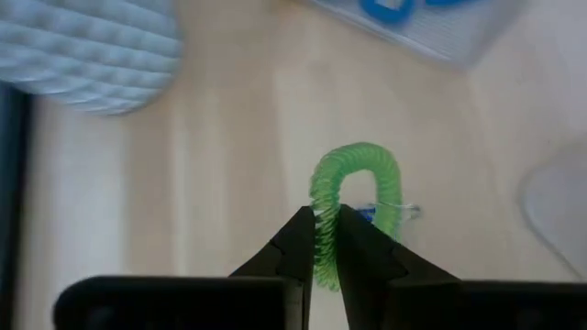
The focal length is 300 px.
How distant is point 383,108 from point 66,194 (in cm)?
27.8

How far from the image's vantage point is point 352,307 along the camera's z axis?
0.080m

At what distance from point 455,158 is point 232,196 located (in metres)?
0.161

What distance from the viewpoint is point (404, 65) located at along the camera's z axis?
22.2cm

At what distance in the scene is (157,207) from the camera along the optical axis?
238 millimetres

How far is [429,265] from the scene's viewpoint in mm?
63

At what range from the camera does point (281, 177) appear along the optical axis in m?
0.222

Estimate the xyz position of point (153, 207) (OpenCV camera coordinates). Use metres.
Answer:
(-0.115, 0.032, 0.239)

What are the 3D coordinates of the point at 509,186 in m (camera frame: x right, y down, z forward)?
(0.137, 0.012, 0.189)

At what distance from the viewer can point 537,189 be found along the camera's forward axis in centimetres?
18.5

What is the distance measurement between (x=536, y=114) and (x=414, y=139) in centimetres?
7.9

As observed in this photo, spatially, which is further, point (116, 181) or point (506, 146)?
point (116, 181)

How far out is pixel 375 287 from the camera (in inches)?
2.44

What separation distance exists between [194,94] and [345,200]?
0.156 metres

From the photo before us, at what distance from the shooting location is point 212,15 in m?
0.271

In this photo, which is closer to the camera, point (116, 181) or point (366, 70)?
point (366, 70)

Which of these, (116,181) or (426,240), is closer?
(426,240)
